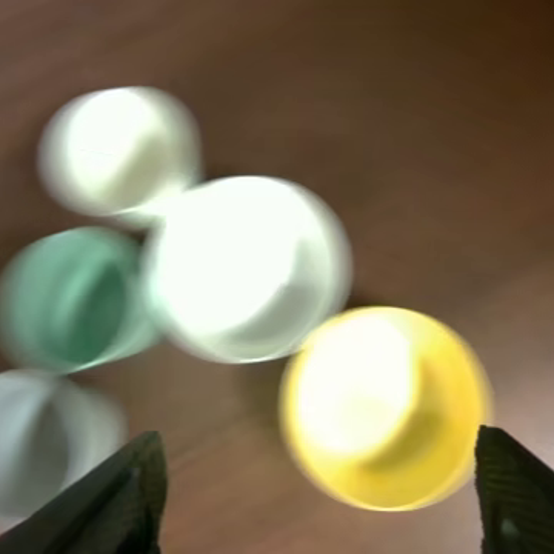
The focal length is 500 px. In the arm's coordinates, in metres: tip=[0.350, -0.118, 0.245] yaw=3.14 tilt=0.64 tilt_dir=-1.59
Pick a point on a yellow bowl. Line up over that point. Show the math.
Yellow bowl: pixel (387, 391)
Spot straight below the gripper: (305, 403)
Offset right in the picture ≈ 0.057 m
Offset up in the picture ≈ 0.008 m
Picture right, in the arm's axes = (cos(yaw), sin(yaw)) = (cos(3.14), sin(3.14)) = (-1.000, 0.002)
Picture up, in the arm's axes = (-sin(yaw), cos(yaw)) = (-0.002, -1.000)
Move = offset right × picture right + offset up × picture up = 0.057 × (-1.000, 0.002) + 0.008 × (-0.002, -1.000) = (-0.057, -0.008) m
Target = tip + move = (0.350, -0.118) + (-0.057, -0.008) = (0.293, -0.126) m
Distance to move = √((-0.057)² + (-0.008)²) = 0.058 m
Lined up to begin with (within 0.02 m)? 0.058 ≥ 0.02, so no
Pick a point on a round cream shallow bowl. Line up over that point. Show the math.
Round cream shallow bowl: pixel (120, 151)
Spot straight below the gripper: (305, 403)
Offset right in the picture ≈ -0.120 m
Offset up in the picture ≈ 0.159 m
Picture right, in the arm's axes = (cos(yaw), sin(yaw)) = (cos(3.14), sin(3.14)) = (-1.000, 0.002)
Picture up, in the arm's axes = (-sin(yaw), cos(yaw)) = (-0.002, -1.000)
Move = offset right × picture right + offset up × picture up = -0.120 × (-1.000, 0.002) + 0.159 × (-0.002, -1.000) = (0.120, -0.159) m
Target = tip + move = (0.350, -0.118) + (0.120, -0.159) = (0.470, -0.277) m
Distance to move = √(0.120² + (-0.159)²) = 0.199 m
Lined up to begin with (within 0.02 m)? 0.199 ≥ 0.02, so no
